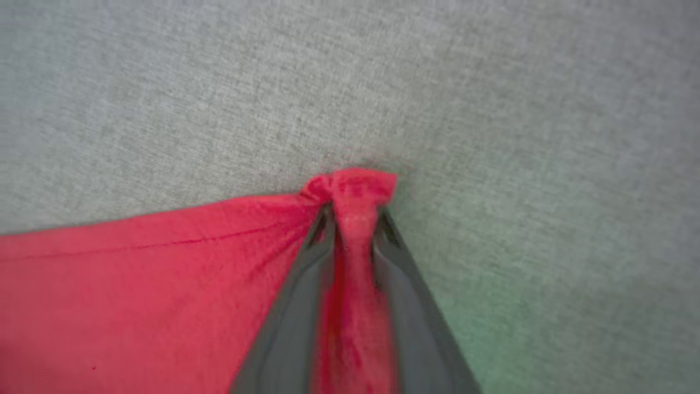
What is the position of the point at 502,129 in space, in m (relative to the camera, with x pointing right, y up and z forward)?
(0.050, 0.021, 0.086)

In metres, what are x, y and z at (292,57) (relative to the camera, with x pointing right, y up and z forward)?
(-0.019, 0.046, 0.089)

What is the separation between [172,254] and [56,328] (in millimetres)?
63

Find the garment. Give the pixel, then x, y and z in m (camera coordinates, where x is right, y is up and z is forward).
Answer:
[136, 284], at (-0.078, -0.033, 0.097)

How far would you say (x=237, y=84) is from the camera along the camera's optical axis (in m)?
0.091

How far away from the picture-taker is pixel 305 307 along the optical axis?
6.3cm

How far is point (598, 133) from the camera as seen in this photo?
85mm

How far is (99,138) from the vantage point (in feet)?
0.317

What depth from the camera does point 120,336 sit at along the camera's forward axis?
9.8 cm

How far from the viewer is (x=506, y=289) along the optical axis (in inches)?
3.55

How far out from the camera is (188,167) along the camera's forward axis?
0.310 ft

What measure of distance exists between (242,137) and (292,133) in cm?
1.8

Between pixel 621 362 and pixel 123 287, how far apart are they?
0.185 meters

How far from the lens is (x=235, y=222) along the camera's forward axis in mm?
92

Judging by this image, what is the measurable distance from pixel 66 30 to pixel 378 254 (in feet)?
0.464
